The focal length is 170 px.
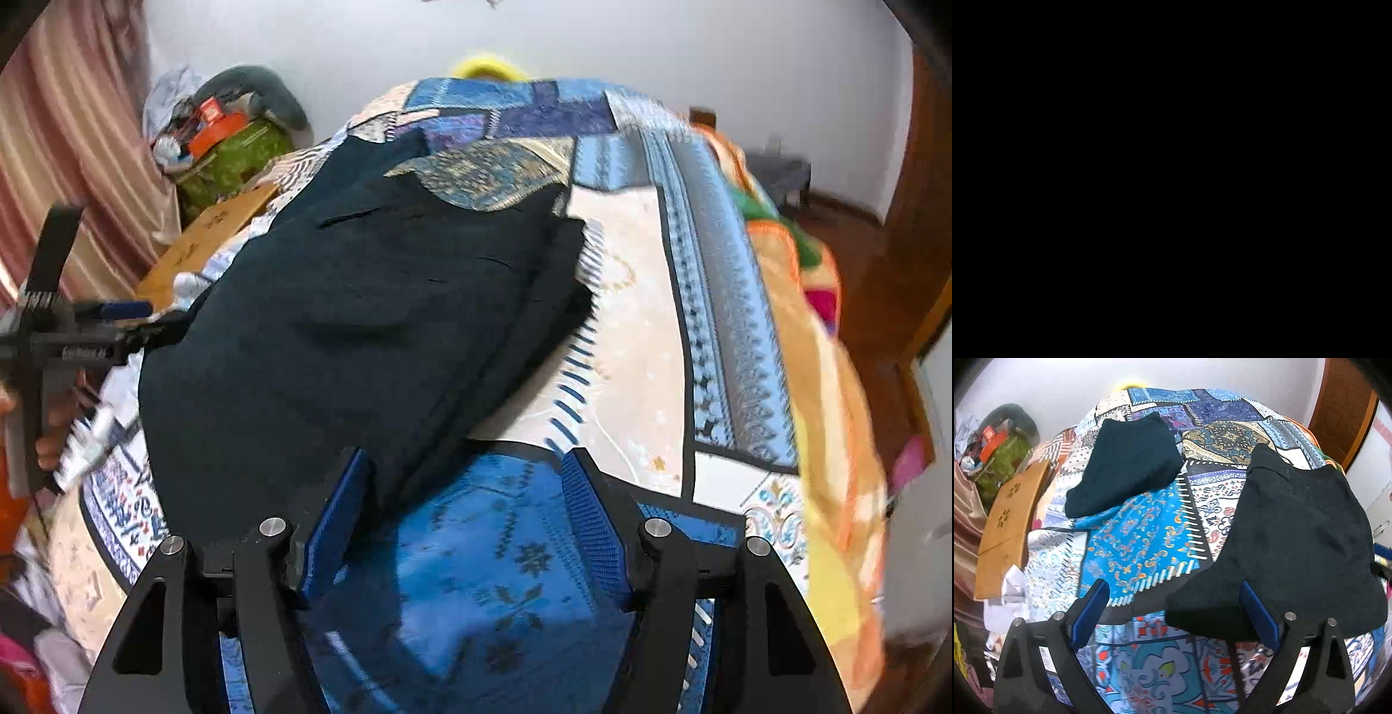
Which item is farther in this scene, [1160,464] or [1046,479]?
[1046,479]

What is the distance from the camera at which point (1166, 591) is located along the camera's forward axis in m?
0.158

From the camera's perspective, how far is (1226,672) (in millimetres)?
98

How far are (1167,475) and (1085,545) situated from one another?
19.3cm

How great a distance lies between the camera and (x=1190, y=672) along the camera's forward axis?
0.106 metres

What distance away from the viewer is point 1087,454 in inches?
15.44

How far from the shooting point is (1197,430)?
310mm

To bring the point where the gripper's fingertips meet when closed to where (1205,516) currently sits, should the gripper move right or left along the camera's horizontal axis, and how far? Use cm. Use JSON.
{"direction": "right", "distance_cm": 3.7}

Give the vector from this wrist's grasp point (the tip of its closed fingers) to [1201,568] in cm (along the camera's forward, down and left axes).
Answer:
(2.7, -0.2, -2.7)

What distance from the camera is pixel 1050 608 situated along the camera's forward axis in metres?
0.192

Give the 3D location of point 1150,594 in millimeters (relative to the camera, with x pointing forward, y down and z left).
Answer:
(166, 62, 24)

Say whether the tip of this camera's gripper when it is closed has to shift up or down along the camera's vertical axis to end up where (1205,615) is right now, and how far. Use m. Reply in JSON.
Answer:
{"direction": "down", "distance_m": 0.029}

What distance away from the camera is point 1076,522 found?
0.854 feet

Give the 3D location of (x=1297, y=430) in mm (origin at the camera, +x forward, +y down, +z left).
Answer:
(343, -327, -387)

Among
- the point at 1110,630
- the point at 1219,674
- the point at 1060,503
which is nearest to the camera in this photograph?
the point at 1219,674

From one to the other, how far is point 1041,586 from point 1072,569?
0.068 metres

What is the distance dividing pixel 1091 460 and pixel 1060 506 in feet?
0.441

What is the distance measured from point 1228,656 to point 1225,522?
5.31 inches

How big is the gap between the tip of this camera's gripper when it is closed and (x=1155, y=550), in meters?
0.067

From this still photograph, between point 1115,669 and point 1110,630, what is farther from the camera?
point 1110,630

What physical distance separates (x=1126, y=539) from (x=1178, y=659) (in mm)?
195

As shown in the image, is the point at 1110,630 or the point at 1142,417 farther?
the point at 1142,417

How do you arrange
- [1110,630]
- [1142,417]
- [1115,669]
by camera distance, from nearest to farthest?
[1115,669] → [1110,630] → [1142,417]

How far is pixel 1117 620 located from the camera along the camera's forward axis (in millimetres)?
202

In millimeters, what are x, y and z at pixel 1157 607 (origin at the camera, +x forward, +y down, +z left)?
(154, 71, 17)

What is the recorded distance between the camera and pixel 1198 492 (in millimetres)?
215

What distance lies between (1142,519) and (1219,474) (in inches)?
5.45
